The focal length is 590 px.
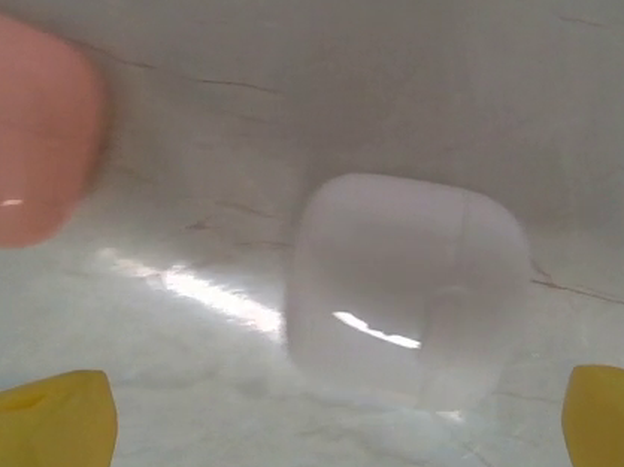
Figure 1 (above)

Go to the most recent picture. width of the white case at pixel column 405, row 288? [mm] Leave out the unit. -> 52
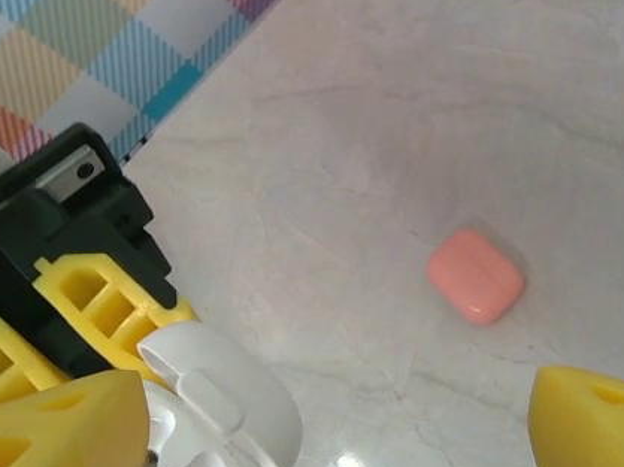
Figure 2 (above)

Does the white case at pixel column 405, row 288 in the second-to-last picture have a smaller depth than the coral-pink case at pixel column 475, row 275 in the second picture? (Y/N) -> Y
